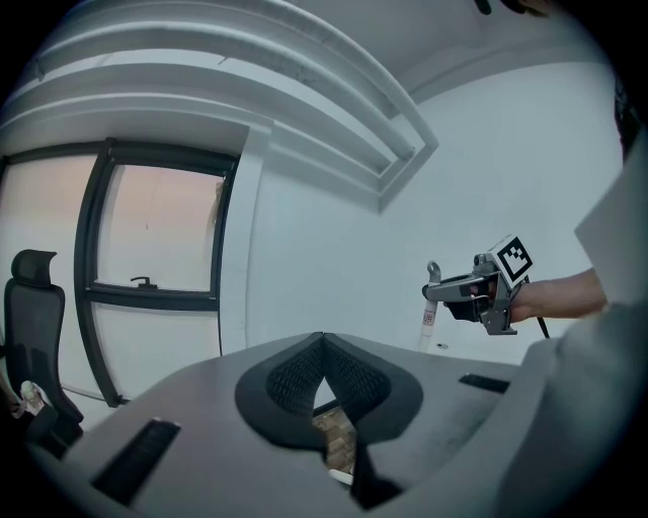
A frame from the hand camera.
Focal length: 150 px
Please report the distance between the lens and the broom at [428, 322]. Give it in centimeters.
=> Approximately 23.5 cm.
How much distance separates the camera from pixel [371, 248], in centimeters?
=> 114.2 cm or so.
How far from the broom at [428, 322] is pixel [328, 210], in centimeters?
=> That's roughly 80.9 cm.
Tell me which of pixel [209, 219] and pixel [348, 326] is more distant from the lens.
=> Looks like pixel [348, 326].
